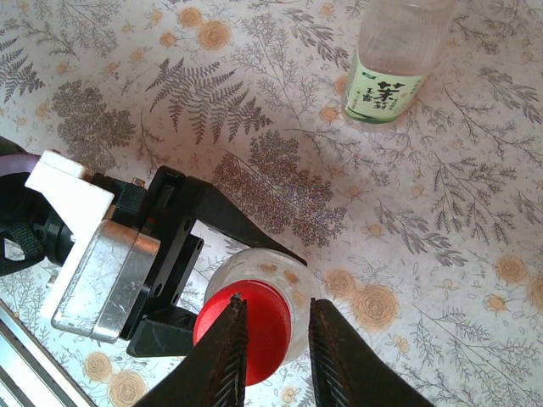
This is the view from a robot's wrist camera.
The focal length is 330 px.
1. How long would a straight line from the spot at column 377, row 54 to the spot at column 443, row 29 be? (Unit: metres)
0.045 metres
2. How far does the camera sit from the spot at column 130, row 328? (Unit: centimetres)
17.1 centimetres
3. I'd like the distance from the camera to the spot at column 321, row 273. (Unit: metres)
0.342 metres
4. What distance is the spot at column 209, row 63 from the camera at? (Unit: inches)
15.6 inches
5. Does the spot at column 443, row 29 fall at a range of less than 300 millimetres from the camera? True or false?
True
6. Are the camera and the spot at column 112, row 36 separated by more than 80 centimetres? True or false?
False
